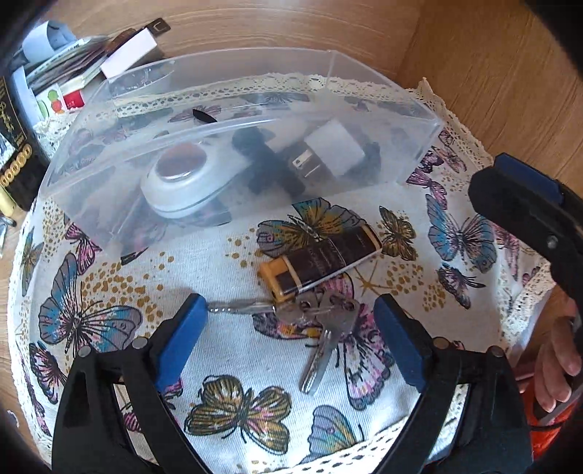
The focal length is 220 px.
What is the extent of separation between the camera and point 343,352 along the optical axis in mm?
108

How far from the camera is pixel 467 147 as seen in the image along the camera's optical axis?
0.25 meters

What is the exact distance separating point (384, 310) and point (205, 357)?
0.303ft

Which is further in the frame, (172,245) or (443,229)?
(443,229)

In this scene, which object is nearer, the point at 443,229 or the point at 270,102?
the point at 443,229

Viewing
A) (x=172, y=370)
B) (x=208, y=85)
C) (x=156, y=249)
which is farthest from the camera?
(x=208, y=85)

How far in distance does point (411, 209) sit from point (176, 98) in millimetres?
276

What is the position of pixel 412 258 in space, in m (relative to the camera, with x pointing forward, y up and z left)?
(0.148, -0.017, -0.089)

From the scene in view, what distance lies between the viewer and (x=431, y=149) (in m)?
0.24

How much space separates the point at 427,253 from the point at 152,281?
0.630 feet

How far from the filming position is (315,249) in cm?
12.7

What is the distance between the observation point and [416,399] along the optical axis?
0.09m

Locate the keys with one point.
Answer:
[313,320]

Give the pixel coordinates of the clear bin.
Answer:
(419,145)

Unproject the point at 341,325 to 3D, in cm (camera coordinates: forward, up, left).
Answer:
(11.5, -5.0, -2.7)

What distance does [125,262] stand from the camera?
11.1 centimetres

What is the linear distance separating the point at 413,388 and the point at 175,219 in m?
0.17

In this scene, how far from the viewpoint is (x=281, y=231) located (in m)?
0.14

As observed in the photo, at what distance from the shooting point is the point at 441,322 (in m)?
0.12

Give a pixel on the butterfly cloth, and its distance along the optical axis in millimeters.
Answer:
[232, 350], 101 millimeters
